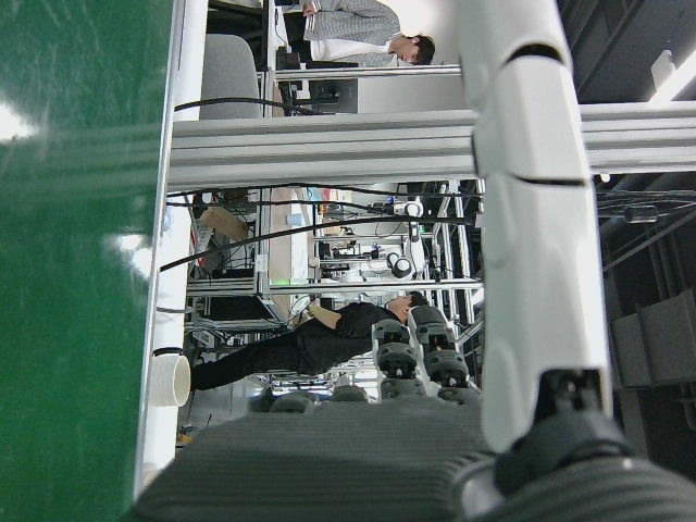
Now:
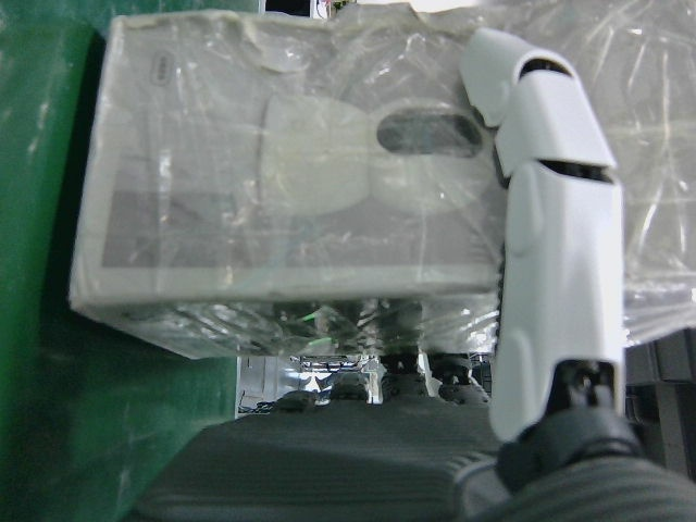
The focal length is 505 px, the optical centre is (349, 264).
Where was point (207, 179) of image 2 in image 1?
out of view
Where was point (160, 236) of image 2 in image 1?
out of view
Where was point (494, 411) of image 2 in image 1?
on the gripper
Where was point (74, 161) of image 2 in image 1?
out of view
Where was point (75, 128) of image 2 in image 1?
out of view
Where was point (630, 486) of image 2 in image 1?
on the gripper
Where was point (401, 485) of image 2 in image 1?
on the gripper
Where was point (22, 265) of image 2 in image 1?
out of view
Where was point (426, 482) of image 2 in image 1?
on the gripper
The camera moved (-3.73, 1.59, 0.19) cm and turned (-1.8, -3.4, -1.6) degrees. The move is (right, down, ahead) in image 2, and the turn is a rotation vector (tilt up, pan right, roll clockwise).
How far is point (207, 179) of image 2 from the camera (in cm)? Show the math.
Match in image 1: out of view, so can't triangulate
Estimated depth ≈ 9.1 cm
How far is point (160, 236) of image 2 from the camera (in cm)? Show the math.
Match in image 1: out of view, so can't triangulate
Estimated depth ≈ 8.9 cm
